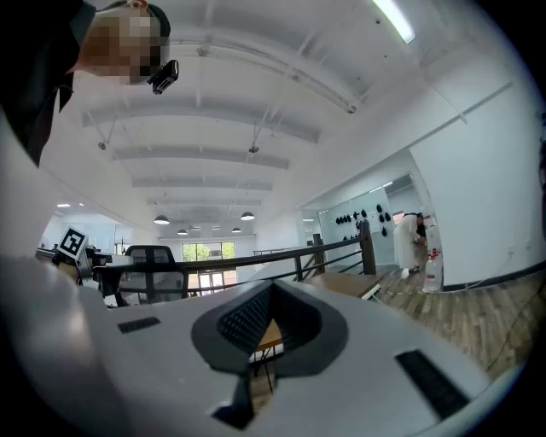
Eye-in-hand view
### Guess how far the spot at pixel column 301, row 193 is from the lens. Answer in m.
Around 3.826 m.

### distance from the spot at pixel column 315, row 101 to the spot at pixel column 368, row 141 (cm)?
Around 132.8 cm.

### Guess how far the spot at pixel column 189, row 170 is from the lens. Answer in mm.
Around 3699 mm.

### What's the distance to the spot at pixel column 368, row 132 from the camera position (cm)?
Around 185.6 cm.

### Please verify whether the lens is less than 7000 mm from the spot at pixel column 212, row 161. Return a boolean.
True

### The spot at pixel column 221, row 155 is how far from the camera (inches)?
Around 135.0 in.

